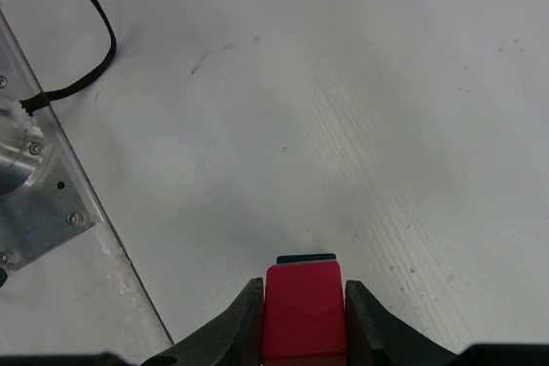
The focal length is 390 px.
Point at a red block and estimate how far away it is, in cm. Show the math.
Pixel: (305, 337)
Edge pixels: (263, 337), (345, 333)
Size in the image = √((345 - 263)² + (337 - 333)²) = 82 px
Physical size ≈ 2.7 cm
Depth = focal length · physical size / size in the image = 390 · 2.7 / 82 = 12.8 cm
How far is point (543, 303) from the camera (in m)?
0.288
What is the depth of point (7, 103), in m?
0.273
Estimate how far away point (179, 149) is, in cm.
30.1
